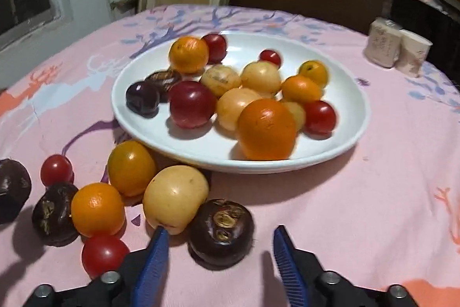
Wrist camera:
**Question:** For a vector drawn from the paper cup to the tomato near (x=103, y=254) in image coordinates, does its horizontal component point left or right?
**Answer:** left

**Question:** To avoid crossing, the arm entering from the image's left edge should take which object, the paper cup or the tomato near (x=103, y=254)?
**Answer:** the tomato

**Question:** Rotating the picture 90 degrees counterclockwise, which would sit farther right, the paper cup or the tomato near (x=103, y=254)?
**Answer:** the tomato

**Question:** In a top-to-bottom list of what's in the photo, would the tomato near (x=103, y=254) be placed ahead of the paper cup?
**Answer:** no

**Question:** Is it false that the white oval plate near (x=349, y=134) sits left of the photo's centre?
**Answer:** yes

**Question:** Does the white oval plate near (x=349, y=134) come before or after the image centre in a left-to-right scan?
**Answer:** after

